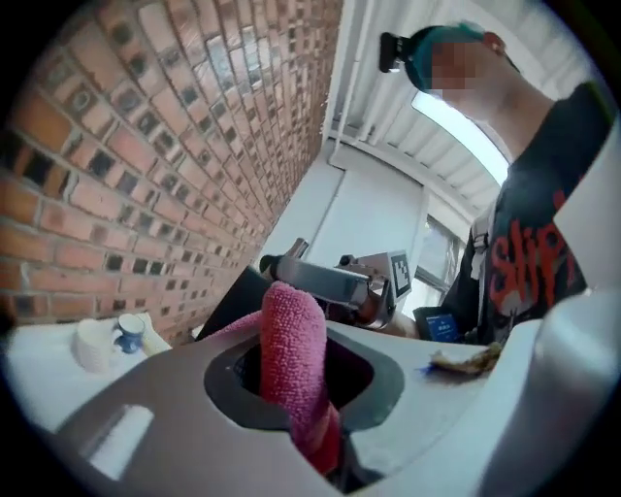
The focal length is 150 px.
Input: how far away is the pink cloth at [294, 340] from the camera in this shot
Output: 0.068 m
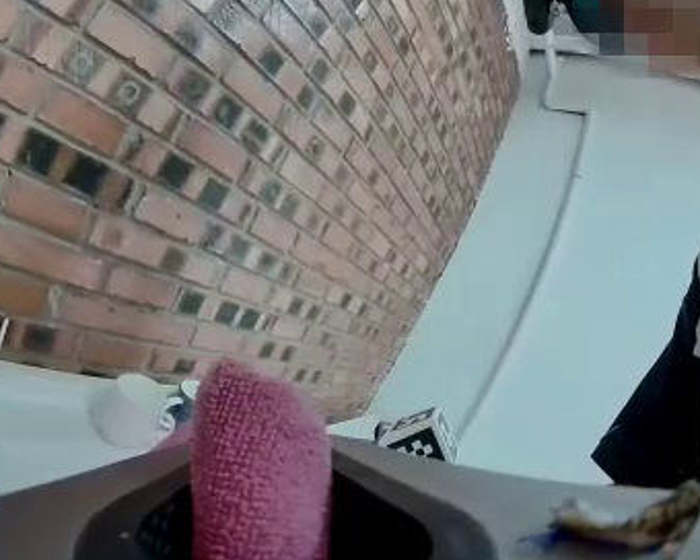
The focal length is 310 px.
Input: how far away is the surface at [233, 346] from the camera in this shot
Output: 0.620 m
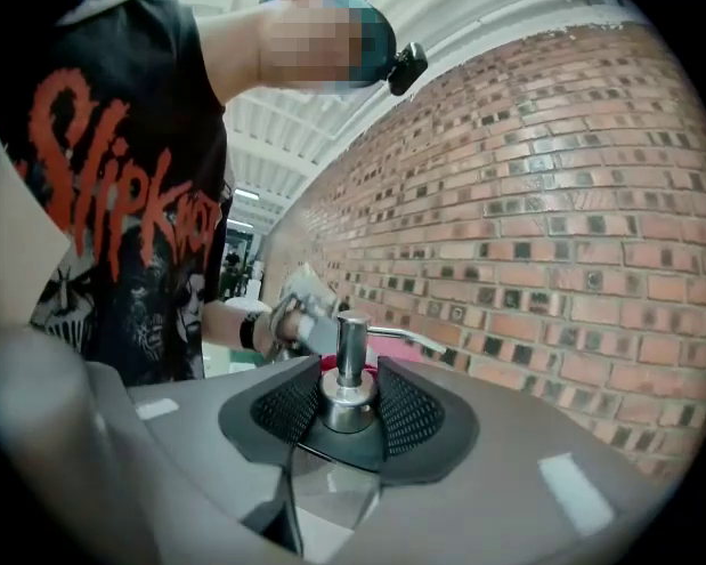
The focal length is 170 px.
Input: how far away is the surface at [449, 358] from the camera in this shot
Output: 0.444 m
